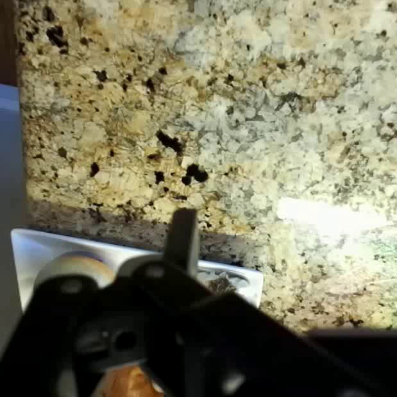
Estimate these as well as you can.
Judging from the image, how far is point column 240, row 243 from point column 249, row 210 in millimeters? Taking depth into account, point column 240, row 243 and point column 249, row 210 are 43 mm apart.
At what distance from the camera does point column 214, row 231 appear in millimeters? Point column 214, row 231 appears at a camera distance of 500 mm.
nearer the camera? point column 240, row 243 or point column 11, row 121 Comparing point column 240, row 243 and point column 11, row 121, the smaller distance from the camera belongs to point column 240, row 243.
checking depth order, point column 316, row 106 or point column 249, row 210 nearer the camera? Looking at point column 316, row 106 and point column 249, row 210, what sits nearer the lens is point column 316, row 106.
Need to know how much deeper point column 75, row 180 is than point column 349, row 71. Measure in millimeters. Point column 75, row 180 is farther from the camera than point column 349, row 71 by 117 mm.
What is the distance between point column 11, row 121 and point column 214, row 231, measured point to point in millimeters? The distance from point column 11, row 121 to point column 214, row 231 is 1006 mm.
